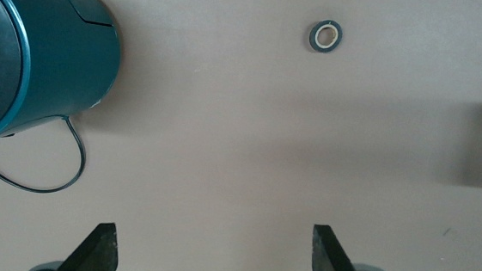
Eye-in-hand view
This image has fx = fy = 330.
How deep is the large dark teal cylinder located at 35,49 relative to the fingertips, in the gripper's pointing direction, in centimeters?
~21.7 centimeters
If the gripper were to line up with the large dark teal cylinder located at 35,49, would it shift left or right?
left
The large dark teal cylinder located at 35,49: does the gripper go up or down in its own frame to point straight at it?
up
